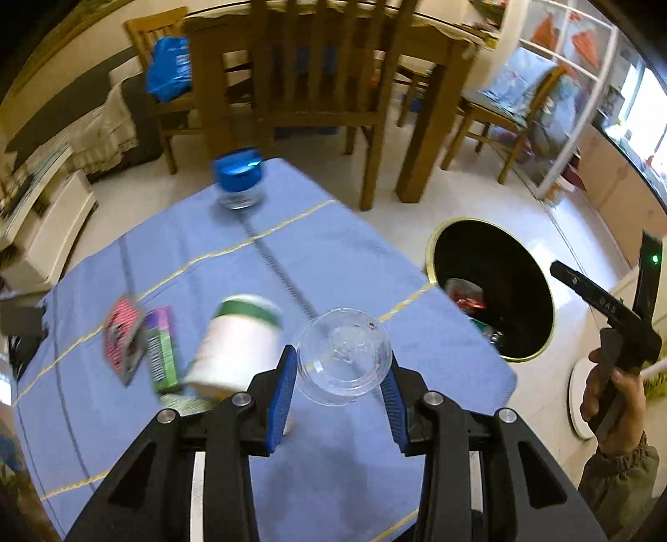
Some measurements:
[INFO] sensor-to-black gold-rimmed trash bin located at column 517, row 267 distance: 38.0 cm
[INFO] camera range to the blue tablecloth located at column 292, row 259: 26.8 cm
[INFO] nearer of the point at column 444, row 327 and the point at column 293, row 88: The point at column 444, row 327
